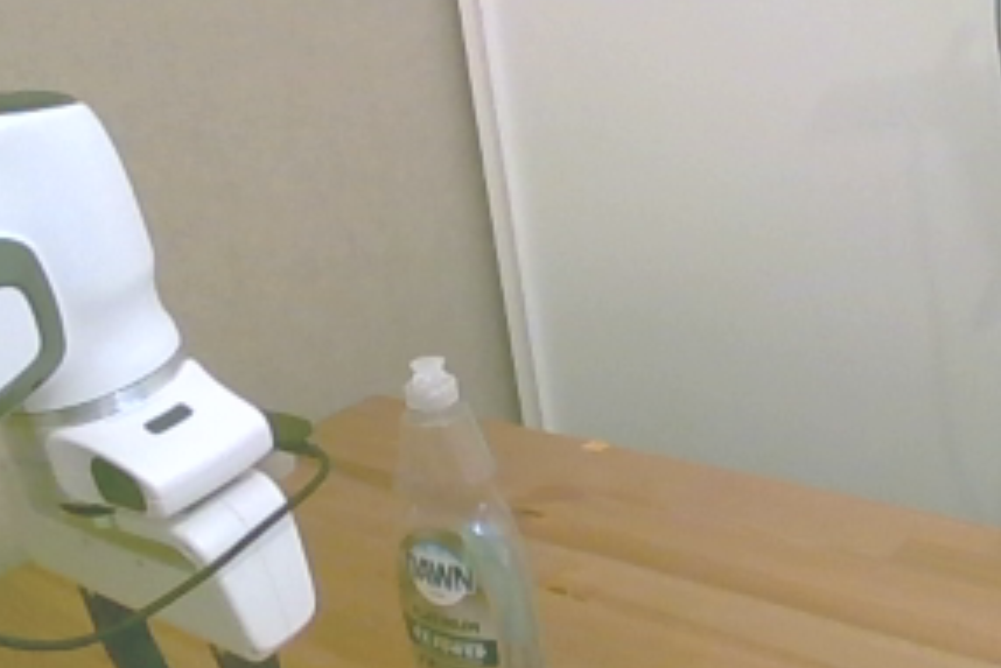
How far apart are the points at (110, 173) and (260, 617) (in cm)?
20.2
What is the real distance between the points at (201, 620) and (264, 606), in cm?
4.3
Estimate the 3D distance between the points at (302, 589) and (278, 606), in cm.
1.4
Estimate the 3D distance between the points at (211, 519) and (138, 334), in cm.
8.9
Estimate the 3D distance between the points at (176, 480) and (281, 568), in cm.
6.4
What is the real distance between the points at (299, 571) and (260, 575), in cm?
2.1
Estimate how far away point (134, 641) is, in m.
0.71
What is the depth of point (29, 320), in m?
0.55
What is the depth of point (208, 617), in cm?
61.7
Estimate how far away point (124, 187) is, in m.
0.60
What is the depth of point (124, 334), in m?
0.60
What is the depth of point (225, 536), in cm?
58.8
